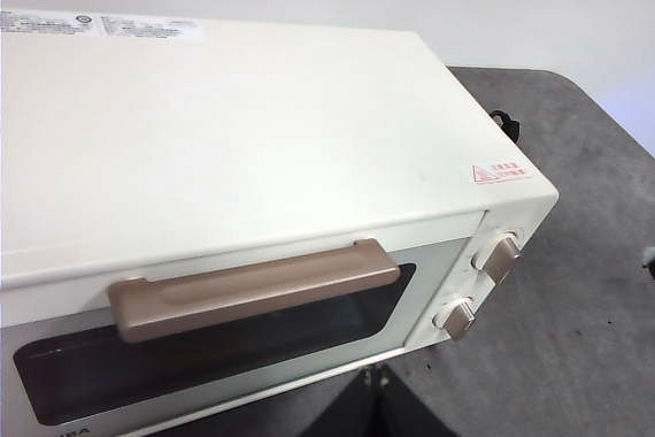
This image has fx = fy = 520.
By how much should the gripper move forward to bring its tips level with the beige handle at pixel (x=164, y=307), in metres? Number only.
0.097
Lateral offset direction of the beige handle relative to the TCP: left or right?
left
